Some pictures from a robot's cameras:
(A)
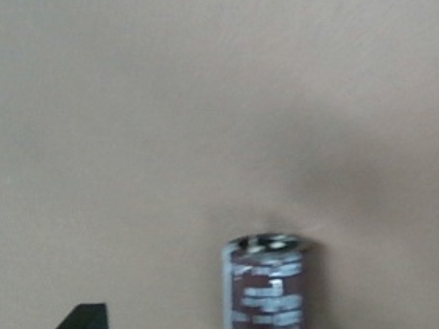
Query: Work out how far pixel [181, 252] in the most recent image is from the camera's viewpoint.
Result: 242mm.
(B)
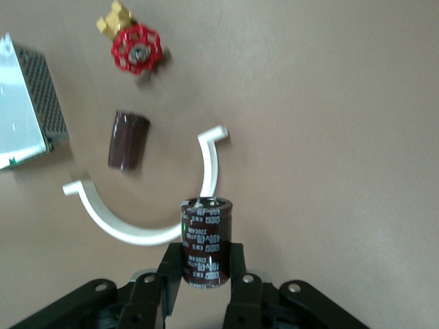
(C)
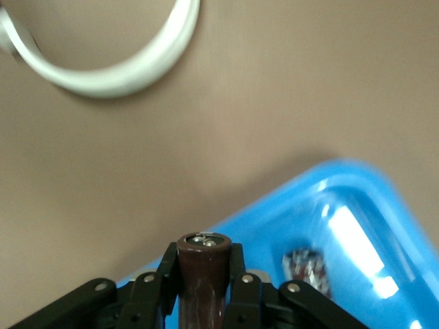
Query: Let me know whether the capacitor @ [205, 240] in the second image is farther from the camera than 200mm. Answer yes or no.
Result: No.
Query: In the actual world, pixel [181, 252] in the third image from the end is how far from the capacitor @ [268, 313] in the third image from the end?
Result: 50mm.
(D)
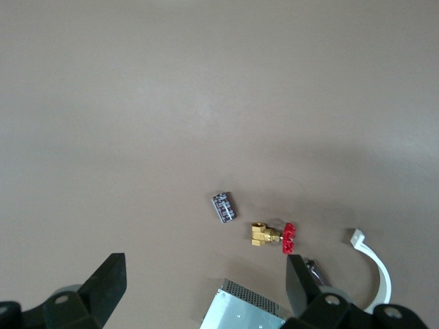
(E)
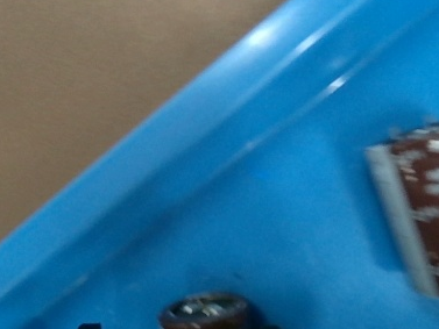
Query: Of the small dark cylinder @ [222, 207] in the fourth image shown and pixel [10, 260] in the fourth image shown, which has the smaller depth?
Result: The small dark cylinder @ [222, 207] in the fourth image shown.
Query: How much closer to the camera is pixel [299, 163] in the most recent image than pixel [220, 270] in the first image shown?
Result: 86mm.
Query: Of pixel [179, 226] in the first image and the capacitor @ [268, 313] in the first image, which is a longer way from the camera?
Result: Pixel [179, 226] in the first image.
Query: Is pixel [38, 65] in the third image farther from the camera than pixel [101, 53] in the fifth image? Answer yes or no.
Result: Yes.
